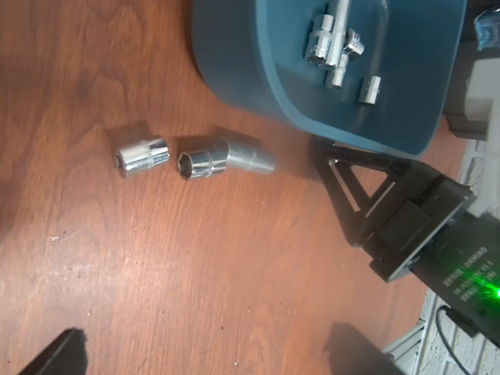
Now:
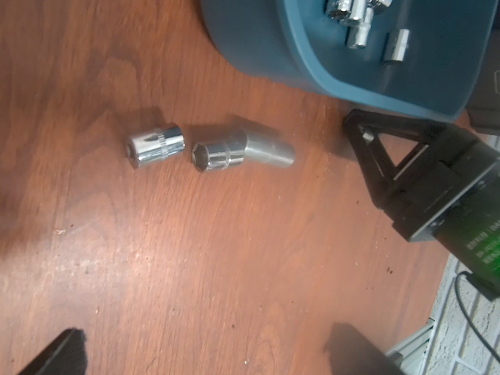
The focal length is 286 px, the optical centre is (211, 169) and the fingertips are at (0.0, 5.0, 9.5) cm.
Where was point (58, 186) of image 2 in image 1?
[51, 196]
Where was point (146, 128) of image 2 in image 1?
[133, 140]
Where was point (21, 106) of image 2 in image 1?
[17, 123]
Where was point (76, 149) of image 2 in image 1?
[68, 161]
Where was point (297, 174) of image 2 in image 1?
[279, 180]
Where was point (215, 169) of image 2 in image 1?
[200, 176]
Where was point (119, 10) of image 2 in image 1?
[107, 34]
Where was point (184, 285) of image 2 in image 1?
[173, 287]
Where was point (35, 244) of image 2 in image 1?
[30, 250]
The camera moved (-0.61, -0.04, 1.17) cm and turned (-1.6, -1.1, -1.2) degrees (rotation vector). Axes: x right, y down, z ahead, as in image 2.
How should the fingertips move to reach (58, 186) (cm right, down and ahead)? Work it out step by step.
In image 1: (51, 196)
Lens distortion: small
Corrected for the turn = (51, 196) rotated by (1.6, 1.1, 1.2) degrees = (58, 184)
Parallax in y = 184 - 186 = -2 px, too small to triangulate
Depth by eye ≈ 12.5 cm
Right of the camera = (x - centre x) · depth / focal length = (58 - 211) · 12.5 / 286 = -6.7 cm
Down from the camera = (y - centre y) · depth / focal length = (186 - 169) · 12.5 / 286 = 0.7 cm
Offset = (right, down, depth) - fingertips = (-6.7, 0.7, 12.5) - (0.0, 5.0, 9.5) = (-6.7, -4.3, 3.0) cm
Is that point where the fingertips would close? no
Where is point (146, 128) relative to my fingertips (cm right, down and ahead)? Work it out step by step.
In image 1: (133, 140)
Lens distortion: small
Corrected for the turn = (133, 140) rotated by (1.6, 1.1, 1.2) degrees = (139, 131)
Parallax in x = 139 - 146 = -7 px, too small to triangulate
Depth by eye ≈ 14.5 cm
Right of the camera ≈ -3.3 cm
Down from the camera ≈ -1.9 cm
Offset = (right, down, depth) - fingertips = (-3.3, -1.9, 14.5) - (0.0, 5.0, 9.5) = (-3.3, -6.9, 5.0) cm
Is that point where the fingertips would close? no
